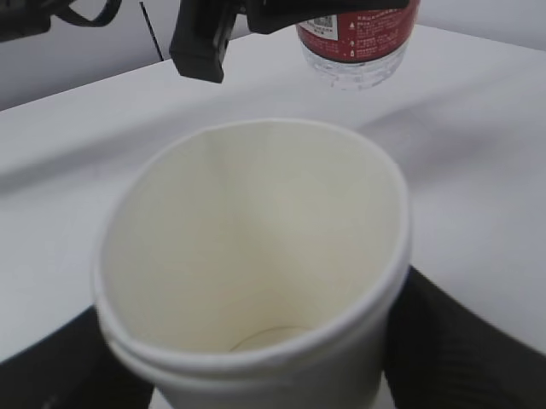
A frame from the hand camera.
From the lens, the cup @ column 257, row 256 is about 0.150 metres away.
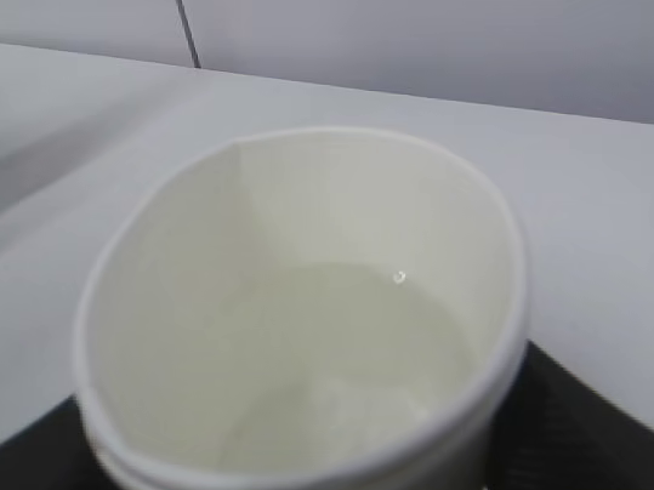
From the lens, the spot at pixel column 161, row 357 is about 0.106 metres away.
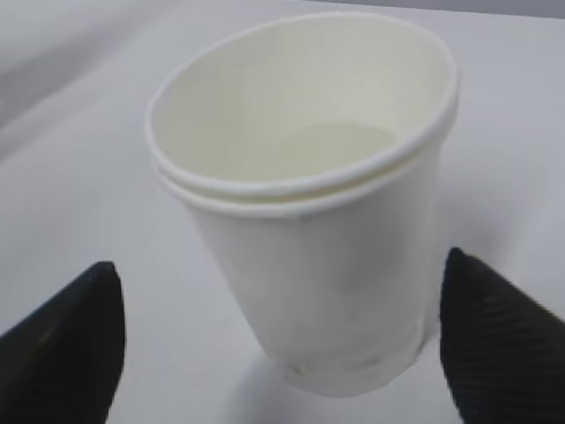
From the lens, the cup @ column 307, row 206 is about 0.122 metres away.
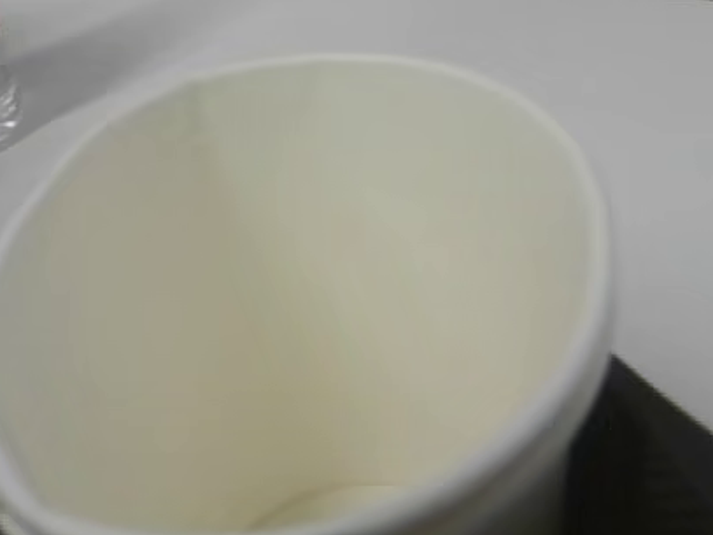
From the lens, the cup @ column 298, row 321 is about 0.145 metres away.
